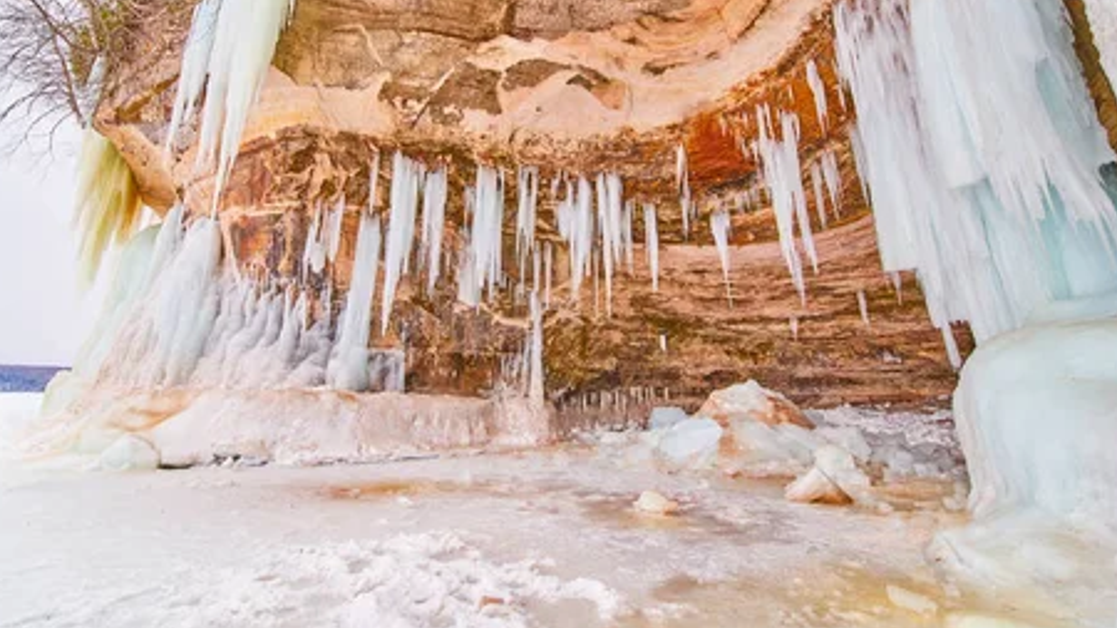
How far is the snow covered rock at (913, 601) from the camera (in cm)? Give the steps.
Endpoints: (885, 592), (940, 612)
Real span ≈ 16.8 cm
Apparent span = √((940 - 885)² + (612 - 592)²) = 59 px
Focal length ≈ 590 px
Distance = focal length · real span / apparent span = 590 · 16.8 / 59 = 168.0 cm
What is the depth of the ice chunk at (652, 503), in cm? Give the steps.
Endpoints: (633, 501), (679, 509)
Real span ≈ 24.5 cm
Apparent span = √((679 - 633)² + (509 - 501)²) = 47 px
Distance = focal length · real span / apparent span = 590 · 24.5 / 47 = 307.6 cm
